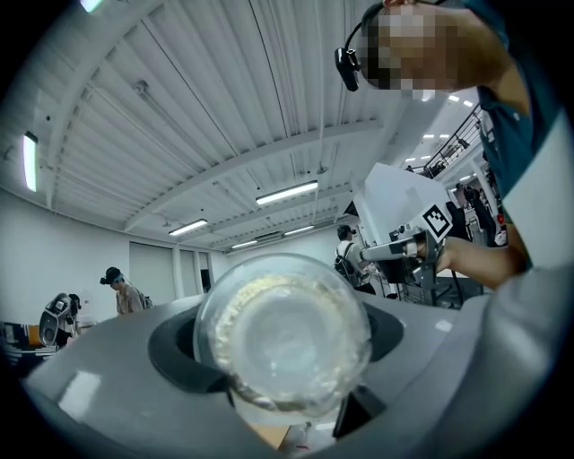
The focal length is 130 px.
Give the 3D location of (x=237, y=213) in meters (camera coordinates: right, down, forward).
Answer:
(-1.311, -0.400, 3.617)

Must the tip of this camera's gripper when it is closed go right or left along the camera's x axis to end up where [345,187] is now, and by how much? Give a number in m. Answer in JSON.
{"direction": "right", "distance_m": 1.585}

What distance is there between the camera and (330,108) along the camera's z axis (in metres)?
1.301

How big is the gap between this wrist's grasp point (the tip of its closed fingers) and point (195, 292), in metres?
5.960

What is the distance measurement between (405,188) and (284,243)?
4984 mm

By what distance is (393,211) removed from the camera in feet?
10.609

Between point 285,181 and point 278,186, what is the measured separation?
7.80 inches

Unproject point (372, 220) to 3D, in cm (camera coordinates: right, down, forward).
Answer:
(195.0, -18.0, 268.5)

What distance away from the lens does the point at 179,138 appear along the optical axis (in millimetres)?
1231

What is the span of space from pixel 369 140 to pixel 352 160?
575 millimetres

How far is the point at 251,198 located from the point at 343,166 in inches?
83.58

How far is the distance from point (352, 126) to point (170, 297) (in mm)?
6035

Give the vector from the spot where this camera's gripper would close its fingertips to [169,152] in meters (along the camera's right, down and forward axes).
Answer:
(-1.562, -1.071, 1.236)

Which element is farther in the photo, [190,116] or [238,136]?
[238,136]

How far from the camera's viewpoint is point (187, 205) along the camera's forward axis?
2625 mm

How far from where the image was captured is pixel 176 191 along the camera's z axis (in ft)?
6.090

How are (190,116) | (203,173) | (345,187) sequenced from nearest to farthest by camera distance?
1. (190,116)
2. (203,173)
3. (345,187)

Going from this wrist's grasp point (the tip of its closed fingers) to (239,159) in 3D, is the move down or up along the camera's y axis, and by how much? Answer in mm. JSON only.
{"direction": "up", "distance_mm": 1019}

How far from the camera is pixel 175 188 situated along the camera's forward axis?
1867 millimetres

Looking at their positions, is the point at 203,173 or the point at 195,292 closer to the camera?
the point at 203,173

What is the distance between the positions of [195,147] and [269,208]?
2382mm

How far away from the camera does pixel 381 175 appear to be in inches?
137.14

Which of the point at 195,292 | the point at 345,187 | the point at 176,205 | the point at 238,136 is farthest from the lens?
the point at 195,292

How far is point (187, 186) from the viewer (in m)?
1.817

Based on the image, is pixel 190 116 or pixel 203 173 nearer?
pixel 190 116

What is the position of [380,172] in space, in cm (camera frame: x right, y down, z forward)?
(297.8, -172.9, 350.2)

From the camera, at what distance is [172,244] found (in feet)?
12.756
